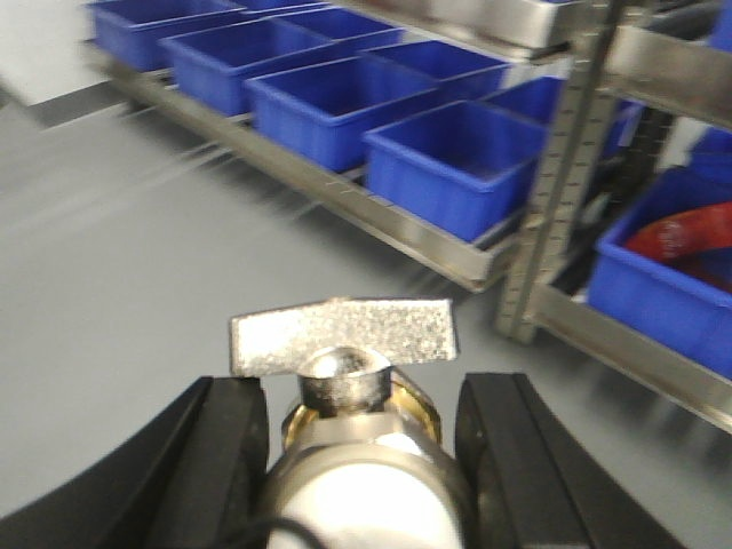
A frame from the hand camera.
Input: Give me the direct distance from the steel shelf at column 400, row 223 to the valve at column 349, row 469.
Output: About 4.2 ft.
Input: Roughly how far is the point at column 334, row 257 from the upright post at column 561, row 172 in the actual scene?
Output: About 2.5 ft.
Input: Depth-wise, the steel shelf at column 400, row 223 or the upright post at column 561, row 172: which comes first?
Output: The upright post.
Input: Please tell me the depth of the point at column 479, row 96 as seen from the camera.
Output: About 6.1 ft.
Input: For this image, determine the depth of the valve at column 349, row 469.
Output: About 0.3 ft.
